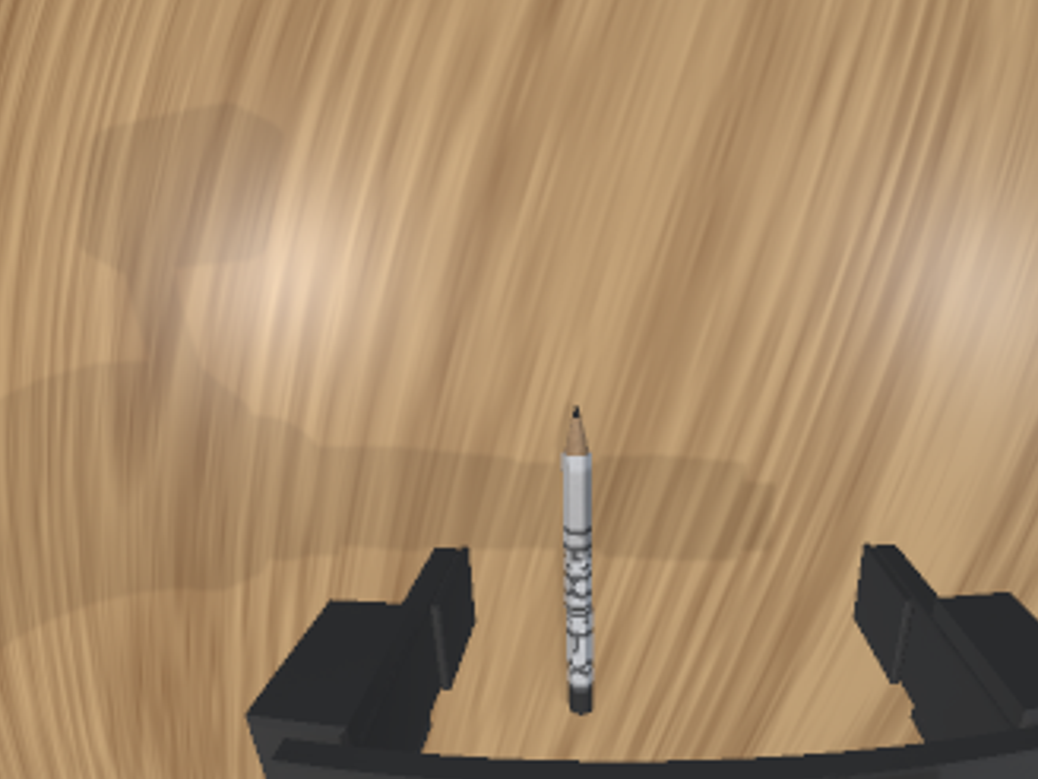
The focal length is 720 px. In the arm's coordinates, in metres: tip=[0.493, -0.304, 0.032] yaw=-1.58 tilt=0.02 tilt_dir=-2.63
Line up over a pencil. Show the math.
Pencil: pixel (577, 568)
Going straight down, the gripper lands at: (659, 523)
Error right in the picture ≈ -0.022 m
Error up in the picture ≈ -0.009 m
Picture right, in the arm's axes = (cos(yaw), sin(yaw)) = (cos(-1.58), sin(-1.58)) = (-0.009, -1.000)
Picture up, in the arm's axes = (-sin(yaw), cos(yaw)) = (1.000, -0.009)
Move = error right * picture right + error up * picture up = -0.022 * (-0.009, -1.000) + (-0.009) * (1.000, -0.009) = (-0.009, 0.022) m
Target = tip + move = (0.493, -0.304) + (-0.009, 0.022) = (0.484, -0.282) m
Distance to move = sqrt((-0.009)^2 + 0.022^2) = 0.024 m
Lined up to begin with (within 0.02 m)? 0.024 >= 0.02, so no
